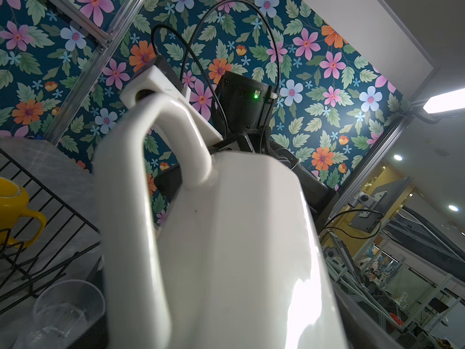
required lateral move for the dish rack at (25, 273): left
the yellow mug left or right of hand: left
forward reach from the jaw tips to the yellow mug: 19.9 centimetres
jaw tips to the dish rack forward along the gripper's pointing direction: 16.8 centimetres
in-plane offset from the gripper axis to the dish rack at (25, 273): 35.1 centimetres to the left and 19.4 centimetres down
